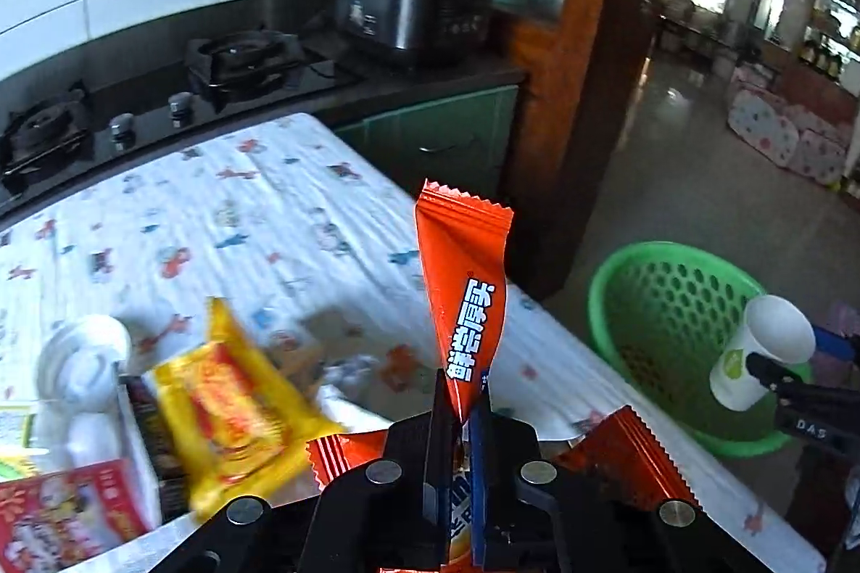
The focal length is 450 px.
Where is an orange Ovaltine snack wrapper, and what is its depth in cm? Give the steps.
Position in the image: (464, 303)
Endpoints: (448, 393), (465, 192)
Size in pixels = √((465 − 448)² + (393 − 192)²) = 202 px
Real size ≈ 5.4 cm
Depth = focal length × real size ÷ size in pixels = 450 × 5.4 ÷ 202 = 12.0 cm
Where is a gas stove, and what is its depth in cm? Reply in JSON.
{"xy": [154, 114], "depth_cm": 59.8}
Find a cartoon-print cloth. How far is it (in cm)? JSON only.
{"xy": [256, 223], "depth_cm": 40.0}
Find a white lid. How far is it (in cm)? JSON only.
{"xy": [85, 354], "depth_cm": 26.0}
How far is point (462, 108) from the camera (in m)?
0.85
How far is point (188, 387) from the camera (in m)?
0.20
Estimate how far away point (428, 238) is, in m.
0.12
